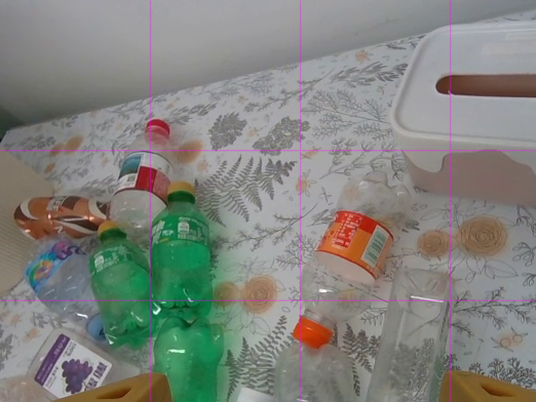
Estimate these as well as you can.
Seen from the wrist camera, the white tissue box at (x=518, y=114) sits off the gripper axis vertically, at 2.8 centimeters up.
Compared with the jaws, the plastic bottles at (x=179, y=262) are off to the left.
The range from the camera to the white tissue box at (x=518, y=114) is 29.3 centimeters.
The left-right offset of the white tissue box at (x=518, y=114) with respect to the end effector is 15.6 centimeters right.
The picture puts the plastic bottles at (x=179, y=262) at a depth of 40.3 centimeters.
